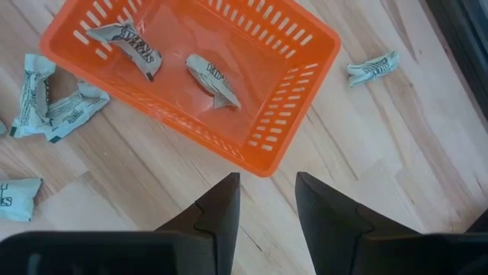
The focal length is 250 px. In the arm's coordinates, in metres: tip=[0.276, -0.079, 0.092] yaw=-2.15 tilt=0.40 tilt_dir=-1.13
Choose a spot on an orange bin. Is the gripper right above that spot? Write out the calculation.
Orange bin: at (262, 156)
Going straight down, the gripper lands at: (244, 165)
Gap right in the picture ≈ 0.018 m
Gap up in the picture ≈ 0.004 m
Picture right, in the arm's axes = (cos(yaw), sin(yaw)) = (cos(-2.15), sin(-2.15)) = (-0.547, -0.837)
Picture up, in the arm's axes = (-sin(yaw), cos(yaw)) = (0.837, -0.547)
Move = gap right × picture right + gap up × picture up = 0.018 × (-0.547, -0.837) + 0.004 × (0.837, -0.547) = (-0.006, -0.017) m
Target = tip + move = (0.276, -0.079) + (-0.006, -0.017) = (0.270, -0.096) m
Length of the move = √((-0.006)² + (-0.017)²) = 0.018 m
Lined up (within 0.02 m)? 0.018 < 0.02, so yes
